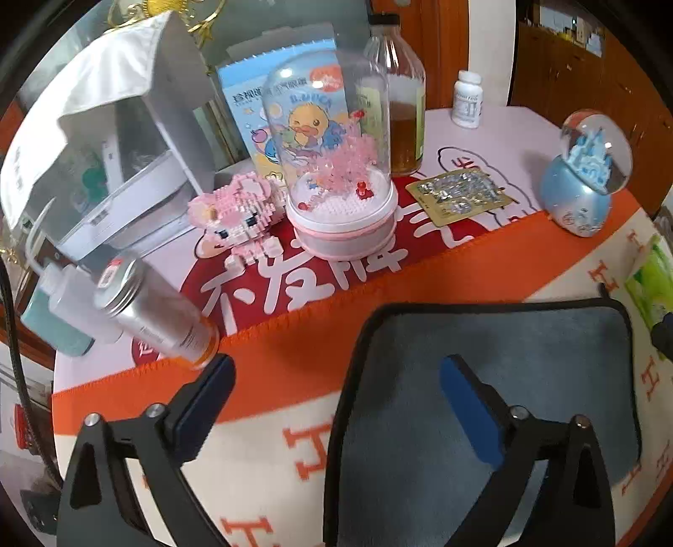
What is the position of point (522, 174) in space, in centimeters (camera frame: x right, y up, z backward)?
(26.7, 15.7, -27.2)

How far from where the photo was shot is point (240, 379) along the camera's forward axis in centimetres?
19.6

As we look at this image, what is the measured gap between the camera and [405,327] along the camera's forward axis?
18.0 centimetres

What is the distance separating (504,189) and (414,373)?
25.9 centimetres

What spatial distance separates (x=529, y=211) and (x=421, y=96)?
183 millimetres

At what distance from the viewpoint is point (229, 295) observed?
24.1cm

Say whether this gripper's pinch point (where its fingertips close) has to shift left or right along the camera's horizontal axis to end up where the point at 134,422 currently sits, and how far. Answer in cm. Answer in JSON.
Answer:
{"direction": "left", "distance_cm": 6.6}

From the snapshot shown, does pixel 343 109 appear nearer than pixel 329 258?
Yes

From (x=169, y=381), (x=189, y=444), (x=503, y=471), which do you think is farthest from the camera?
(x=169, y=381)

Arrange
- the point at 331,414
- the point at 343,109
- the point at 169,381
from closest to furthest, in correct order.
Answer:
the point at 343,109
the point at 331,414
the point at 169,381

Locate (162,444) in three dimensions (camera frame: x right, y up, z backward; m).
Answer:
(-0.050, -0.046, -0.052)

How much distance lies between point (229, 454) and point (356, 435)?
0.108m

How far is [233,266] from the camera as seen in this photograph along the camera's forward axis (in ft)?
0.795

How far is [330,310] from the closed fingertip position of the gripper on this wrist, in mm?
86

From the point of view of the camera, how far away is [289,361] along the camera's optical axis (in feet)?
0.653

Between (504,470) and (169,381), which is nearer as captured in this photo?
(504,470)

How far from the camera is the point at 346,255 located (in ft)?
0.756

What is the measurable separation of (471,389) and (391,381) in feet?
0.279

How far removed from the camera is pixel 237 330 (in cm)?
22.0

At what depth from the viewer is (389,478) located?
128 millimetres

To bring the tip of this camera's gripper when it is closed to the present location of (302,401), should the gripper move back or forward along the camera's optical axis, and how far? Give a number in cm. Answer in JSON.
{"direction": "forward", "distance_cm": 5.0}

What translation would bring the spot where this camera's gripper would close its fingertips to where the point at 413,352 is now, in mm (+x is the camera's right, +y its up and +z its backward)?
(56, -13, -41)

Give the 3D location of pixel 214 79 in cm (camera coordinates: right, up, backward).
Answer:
(-18.2, 31.2, -26.9)

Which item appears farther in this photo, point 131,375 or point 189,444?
point 131,375

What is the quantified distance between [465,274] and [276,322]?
0.172 meters

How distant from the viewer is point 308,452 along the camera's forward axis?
0.525 feet

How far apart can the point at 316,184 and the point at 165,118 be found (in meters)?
0.179
